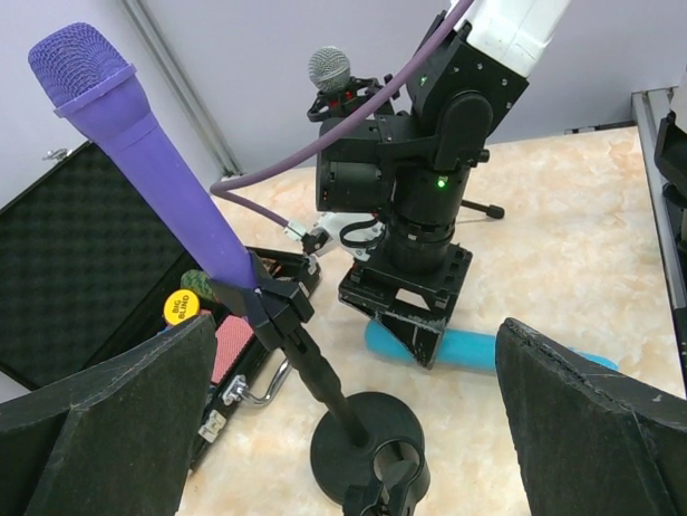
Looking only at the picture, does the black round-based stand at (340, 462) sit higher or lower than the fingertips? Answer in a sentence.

In the picture, the black round-based stand at (340, 462) appears lower than the fingertips.

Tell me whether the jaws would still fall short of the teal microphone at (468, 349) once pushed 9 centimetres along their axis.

Yes.

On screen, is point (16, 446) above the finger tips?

No.

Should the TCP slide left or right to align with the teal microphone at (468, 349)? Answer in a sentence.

The lateral correction needed for the teal microphone at (468, 349) is to the right.

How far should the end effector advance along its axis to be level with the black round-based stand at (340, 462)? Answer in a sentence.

The gripper's remaining advance to be level with the black round-based stand at (340, 462) is 0.066 metres.

